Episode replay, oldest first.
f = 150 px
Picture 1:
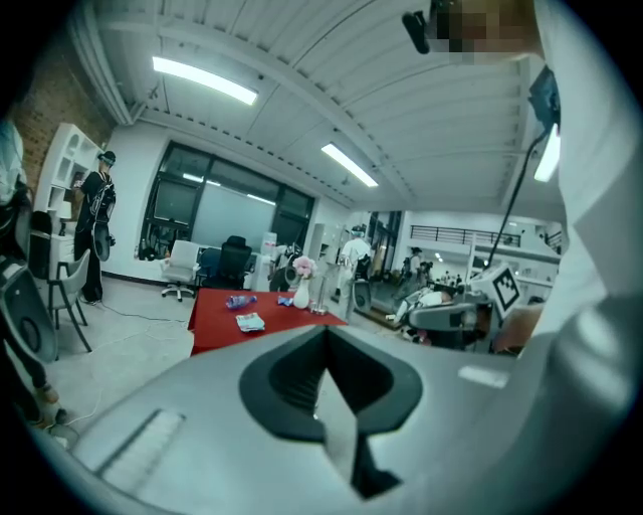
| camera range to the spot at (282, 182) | 11.7 feet |
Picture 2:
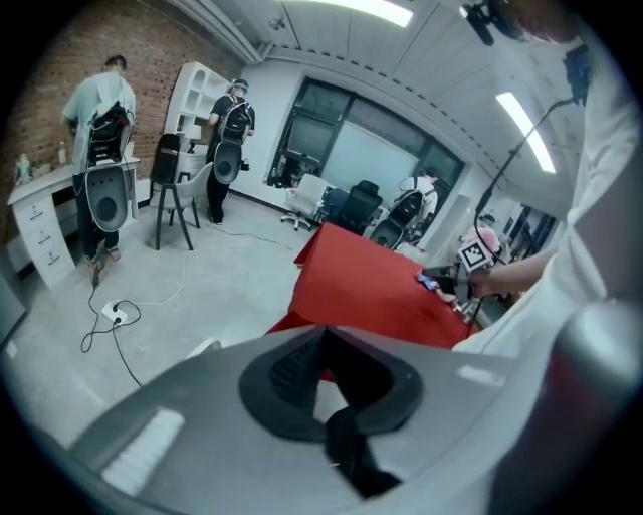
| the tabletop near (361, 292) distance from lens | 1.4 feet |
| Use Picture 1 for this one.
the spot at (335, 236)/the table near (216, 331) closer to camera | The table near (216, 331) |
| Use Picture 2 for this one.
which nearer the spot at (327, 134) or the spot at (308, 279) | The spot at (308, 279) |
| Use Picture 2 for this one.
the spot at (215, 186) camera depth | 5.0 feet |
